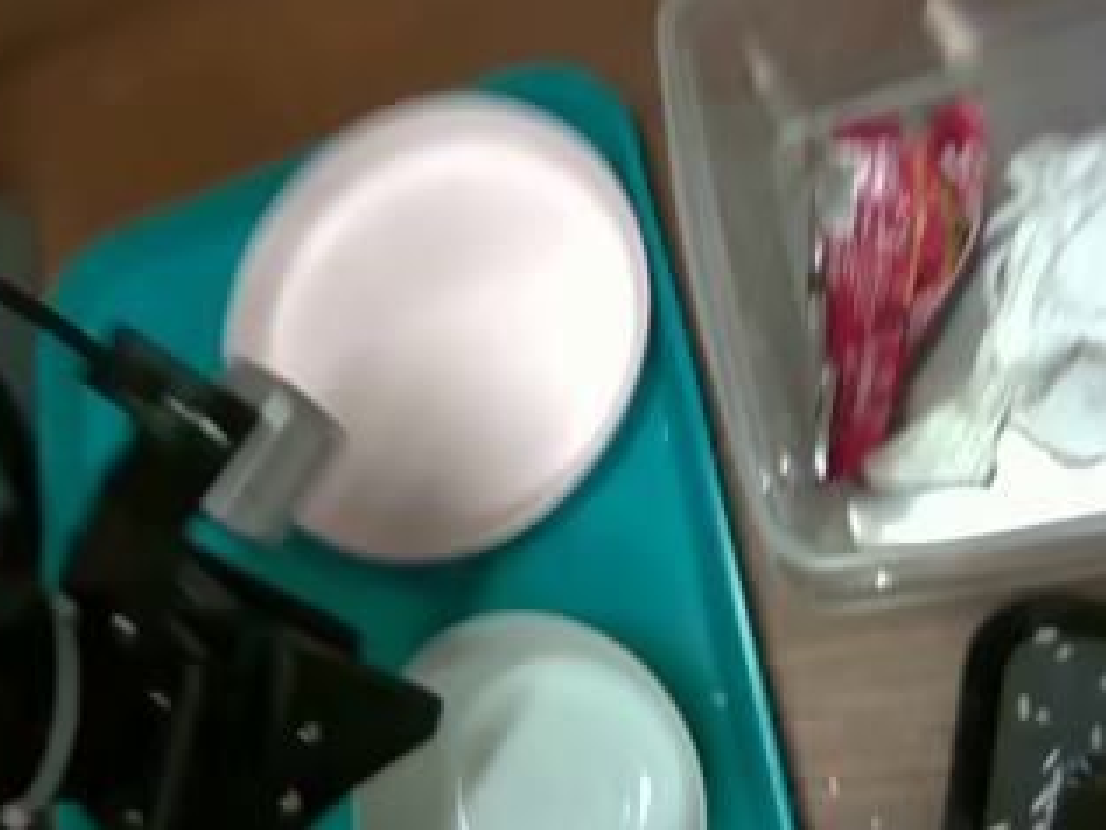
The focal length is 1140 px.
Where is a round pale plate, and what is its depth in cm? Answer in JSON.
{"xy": [442, 278], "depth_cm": 46.8}
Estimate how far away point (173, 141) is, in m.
0.56
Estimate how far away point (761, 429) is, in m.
0.30
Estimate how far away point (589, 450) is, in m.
0.42
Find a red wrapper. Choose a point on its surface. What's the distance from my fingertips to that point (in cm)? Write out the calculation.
Where the fingertips would meet: at (495, 812), depth ≈ 9.5 cm
Red wrapper: at (901, 190), depth ≈ 38.2 cm
Forward = object depth - fingertip depth = 38.2 - 9.5 = 28.7 cm
Right of the fingertips ≈ 13.6 cm
Down from the fingertips ≈ -10.3 cm
Distance = √(forward² + right² + down²) = √(28.7² + 13.6² + (-10.3)²) = 33.4 cm
